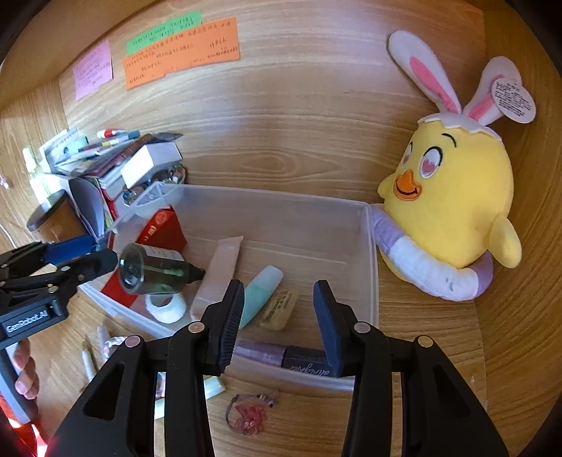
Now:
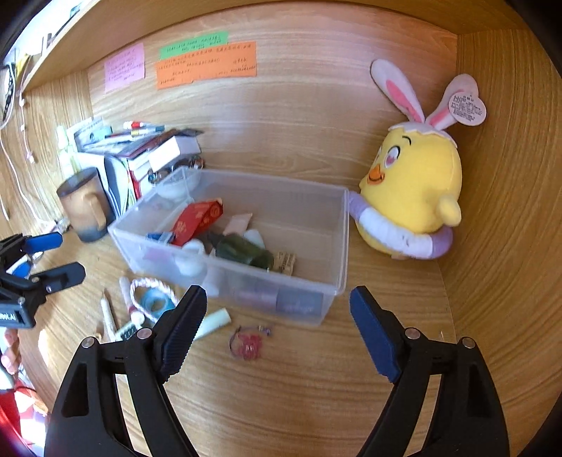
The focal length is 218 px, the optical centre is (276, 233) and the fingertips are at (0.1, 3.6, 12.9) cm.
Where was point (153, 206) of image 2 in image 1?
[133, 226]
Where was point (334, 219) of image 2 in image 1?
[351, 240]
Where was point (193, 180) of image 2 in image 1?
[174, 196]
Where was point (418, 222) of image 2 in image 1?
[466, 257]
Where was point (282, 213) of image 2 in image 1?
[283, 235]
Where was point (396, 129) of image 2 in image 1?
[431, 123]
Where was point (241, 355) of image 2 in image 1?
[240, 430]
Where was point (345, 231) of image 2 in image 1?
[372, 266]
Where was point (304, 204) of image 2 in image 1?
[311, 224]
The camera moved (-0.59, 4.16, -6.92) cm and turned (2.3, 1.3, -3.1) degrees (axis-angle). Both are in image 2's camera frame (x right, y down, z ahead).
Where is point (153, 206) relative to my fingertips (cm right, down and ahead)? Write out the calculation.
In image 1: (133, 226)
Lens distortion: too large to triangulate
Estimated depth ≈ 26.7 cm
Right of the camera ≈ -17.2 cm
Down from the camera ≈ -3.8 cm
Offset = (right, down, depth) − fingertips = (-17.2, -3.8, 26.7) − (0.1, 3.6, 12.9) = (-17.3, -7.4, 13.8) cm
Is that point where the fingertips would close? no
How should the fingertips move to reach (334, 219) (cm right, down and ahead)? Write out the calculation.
In image 1: (351, 240)
Lens distortion: small
Corrected for the turn = (351, 240) rotated by (-2.3, -1.3, 3.1) degrees = (345, 253)
Shift in y = 253 − 219 = 34 px
Pixels from centre = 253 − 233 = 20 px
Depth = (focal length × move down − pixels from centre × move ahead) ÷ shift = (218 × 4.16 − 20 × (-6.92)) ÷ 34 = (906.88 − (-138.4)) ÷ 34 = 1045.28 ÷ 34 = 30.7 cm
Right of the camera ≈ 8.3 cm
Down from the camera ≈ -2.1 cm
Offset = (right, down, depth) − fingertips = (8.3, -2.1, 30.7) − (0.1, 3.6, 12.9) = (8.2, -5.7, 17.8) cm
Is that point where the fingertips would close? no
